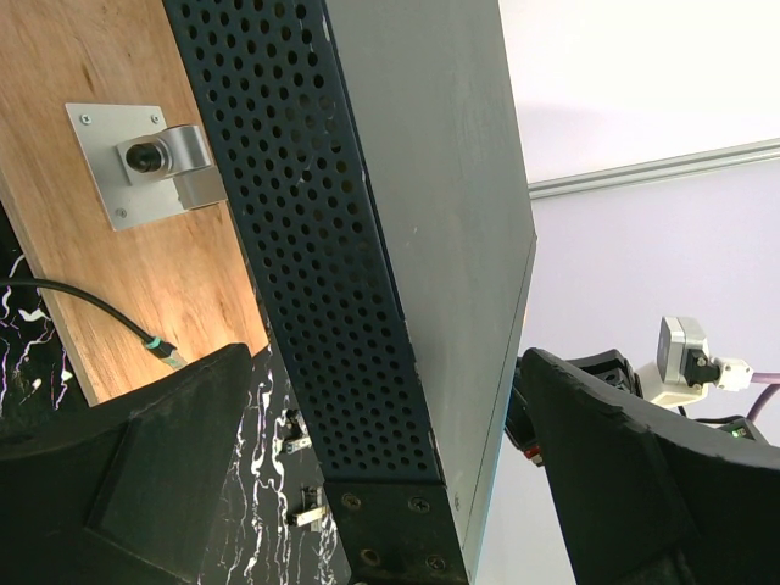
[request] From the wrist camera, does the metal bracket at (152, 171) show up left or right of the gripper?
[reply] Left.
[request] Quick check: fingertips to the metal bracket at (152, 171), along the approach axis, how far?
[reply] About 9.6 in.
